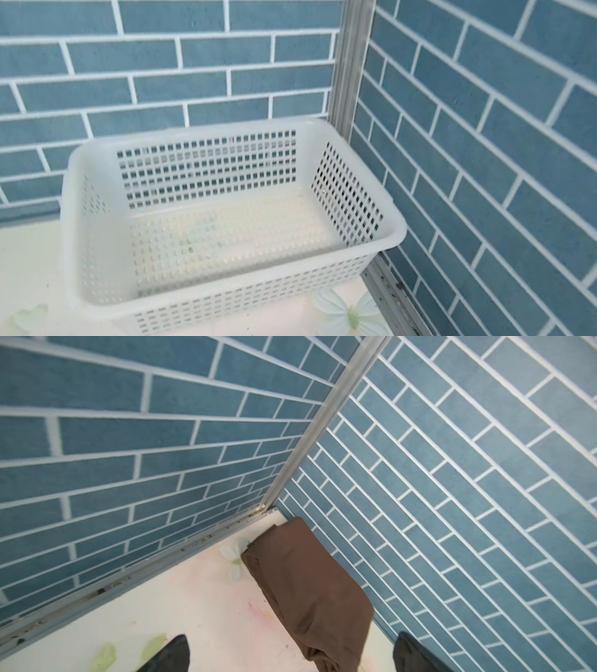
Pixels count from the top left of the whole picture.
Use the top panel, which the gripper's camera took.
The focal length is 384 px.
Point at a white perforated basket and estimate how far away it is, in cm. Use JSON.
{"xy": [225, 306], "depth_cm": 41.1}
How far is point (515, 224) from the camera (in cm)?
35.7
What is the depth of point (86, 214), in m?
0.42
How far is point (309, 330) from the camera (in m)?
0.45
